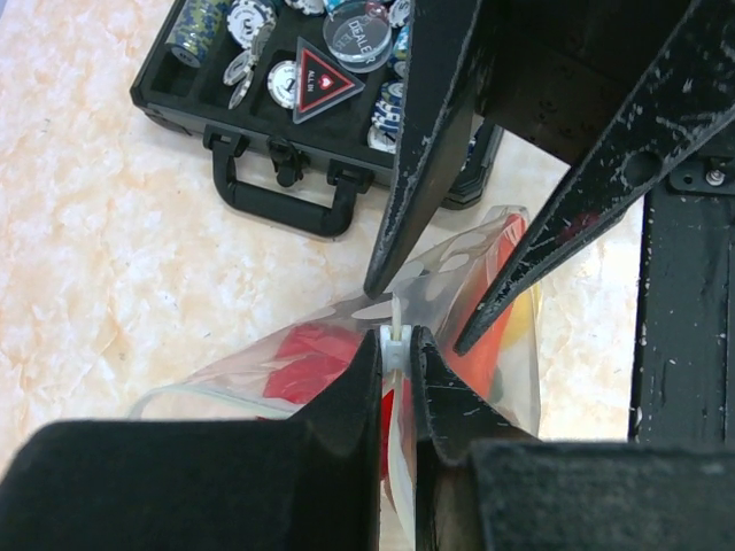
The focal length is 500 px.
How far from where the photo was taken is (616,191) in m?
0.113

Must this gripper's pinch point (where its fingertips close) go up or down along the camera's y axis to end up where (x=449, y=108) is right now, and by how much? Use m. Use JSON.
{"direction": "up", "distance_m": 0.062}

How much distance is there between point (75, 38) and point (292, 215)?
1.150ft

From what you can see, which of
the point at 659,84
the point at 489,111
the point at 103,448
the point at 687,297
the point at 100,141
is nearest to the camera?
the point at 103,448

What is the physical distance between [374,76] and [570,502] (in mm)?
430

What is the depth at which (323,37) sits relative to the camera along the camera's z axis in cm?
43.6

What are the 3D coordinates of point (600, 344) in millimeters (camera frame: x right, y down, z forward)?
(188, 56, 387)

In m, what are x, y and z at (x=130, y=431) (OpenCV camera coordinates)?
(-0.016, 0.011, 0.035)

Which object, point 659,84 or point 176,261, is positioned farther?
point 176,261

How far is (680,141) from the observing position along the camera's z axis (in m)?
0.100

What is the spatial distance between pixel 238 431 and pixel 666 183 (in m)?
0.457

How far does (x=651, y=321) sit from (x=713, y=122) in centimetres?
33.4

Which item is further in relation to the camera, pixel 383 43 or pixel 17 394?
pixel 17 394

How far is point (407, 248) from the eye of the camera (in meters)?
0.161

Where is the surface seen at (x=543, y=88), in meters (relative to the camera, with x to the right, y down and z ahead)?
(0.053, -0.056, 0.145)

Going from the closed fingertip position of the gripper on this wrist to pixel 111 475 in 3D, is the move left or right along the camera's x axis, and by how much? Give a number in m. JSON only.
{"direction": "left", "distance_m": 0.027}

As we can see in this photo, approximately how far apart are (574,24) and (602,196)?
1.70 inches

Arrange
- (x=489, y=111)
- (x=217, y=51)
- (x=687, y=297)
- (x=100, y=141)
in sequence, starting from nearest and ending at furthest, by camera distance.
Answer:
1. (x=489, y=111)
2. (x=687, y=297)
3. (x=217, y=51)
4. (x=100, y=141)

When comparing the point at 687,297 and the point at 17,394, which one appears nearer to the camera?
the point at 687,297

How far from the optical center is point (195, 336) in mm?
455

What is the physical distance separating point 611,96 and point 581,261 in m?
0.298

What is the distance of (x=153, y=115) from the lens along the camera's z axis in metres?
0.477

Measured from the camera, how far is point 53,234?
509 millimetres

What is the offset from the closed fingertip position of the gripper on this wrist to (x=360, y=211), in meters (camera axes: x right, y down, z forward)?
(-0.016, -0.077, 0.302)

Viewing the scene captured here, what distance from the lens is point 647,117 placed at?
10.1 centimetres

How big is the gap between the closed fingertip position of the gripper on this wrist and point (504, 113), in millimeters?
87

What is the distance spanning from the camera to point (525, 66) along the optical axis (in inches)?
5.57
